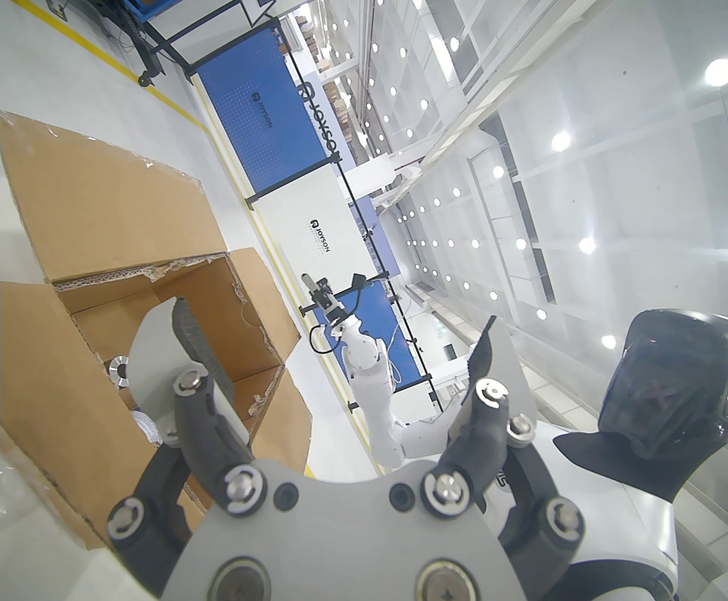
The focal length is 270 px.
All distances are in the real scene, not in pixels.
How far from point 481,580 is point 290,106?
3553 mm

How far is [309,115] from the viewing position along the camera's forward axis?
9.382 ft

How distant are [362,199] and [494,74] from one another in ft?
9.524

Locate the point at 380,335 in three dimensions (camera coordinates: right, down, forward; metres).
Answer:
(0.407, 0.377, 3.460)

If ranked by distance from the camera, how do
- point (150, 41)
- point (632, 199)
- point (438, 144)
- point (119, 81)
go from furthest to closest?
point (438, 144)
point (632, 199)
point (150, 41)
point (119, 81)

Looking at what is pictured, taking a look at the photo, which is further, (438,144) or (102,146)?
(438,144)

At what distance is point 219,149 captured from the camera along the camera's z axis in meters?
2.959

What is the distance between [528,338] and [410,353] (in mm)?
4126

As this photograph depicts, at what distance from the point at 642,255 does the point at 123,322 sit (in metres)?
5.433

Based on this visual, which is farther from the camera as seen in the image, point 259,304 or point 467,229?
point 467,229

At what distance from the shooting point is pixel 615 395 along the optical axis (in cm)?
39.9

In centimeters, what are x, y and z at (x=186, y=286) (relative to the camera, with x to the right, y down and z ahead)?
(-28.3, -3.4, 47.1)

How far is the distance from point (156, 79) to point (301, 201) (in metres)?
1.585

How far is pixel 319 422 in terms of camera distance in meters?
2.658

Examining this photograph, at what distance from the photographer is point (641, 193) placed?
324.5 centimetres

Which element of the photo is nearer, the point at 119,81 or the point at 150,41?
the point at 119,81

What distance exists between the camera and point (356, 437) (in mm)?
3680

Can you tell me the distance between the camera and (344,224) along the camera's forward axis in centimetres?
305.6

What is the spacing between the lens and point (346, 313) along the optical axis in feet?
2.259

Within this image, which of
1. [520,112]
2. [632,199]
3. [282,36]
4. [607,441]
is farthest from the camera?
[520,112]

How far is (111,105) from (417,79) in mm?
6078

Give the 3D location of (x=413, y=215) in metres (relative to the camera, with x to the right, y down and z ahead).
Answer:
(1.733, -2.386, 7.204)

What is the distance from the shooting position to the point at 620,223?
3.620 metres
